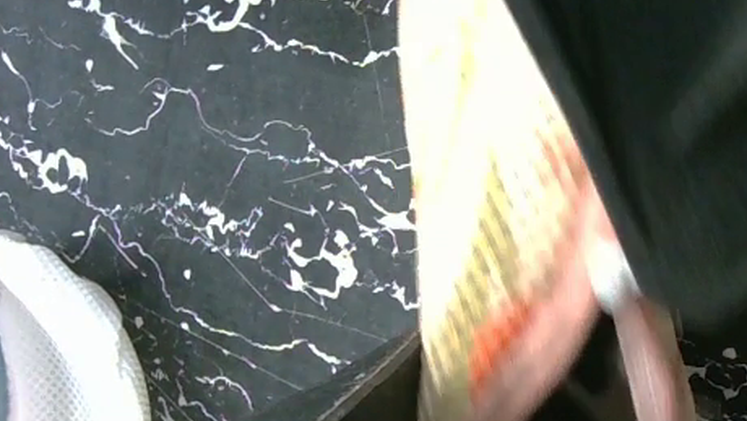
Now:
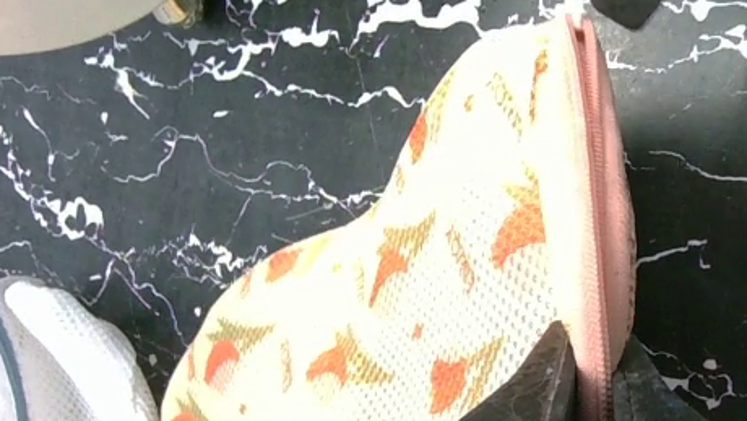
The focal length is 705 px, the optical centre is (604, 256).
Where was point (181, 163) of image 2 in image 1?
[171, 117]
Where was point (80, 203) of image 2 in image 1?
[62, 155]
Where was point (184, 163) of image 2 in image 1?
[175, 117]
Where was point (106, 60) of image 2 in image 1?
[91, 4]
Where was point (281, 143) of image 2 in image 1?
[280, 102]
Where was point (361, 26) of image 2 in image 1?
out of view
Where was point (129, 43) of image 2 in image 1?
out of view
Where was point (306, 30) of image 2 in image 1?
out of view
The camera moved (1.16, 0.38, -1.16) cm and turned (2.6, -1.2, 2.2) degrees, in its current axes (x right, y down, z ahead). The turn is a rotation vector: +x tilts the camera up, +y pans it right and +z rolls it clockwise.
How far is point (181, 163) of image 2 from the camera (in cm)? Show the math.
Match in image 1: (171, 117)
Lens distortion: small
With the camera's turn undone = (171, 117) rotated by (-2.6, 1.2, -2.2) degrees = (190, 168)
Parallax in x = 190 - 181 = 9 px, too small to triangulate
Depth by eye ≈ 35.7 cm
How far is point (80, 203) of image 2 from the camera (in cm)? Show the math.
Match in image 1: (62, 155)
Lens distortion: too large to triangulate
Depth by eye ≈ 39.6 cm
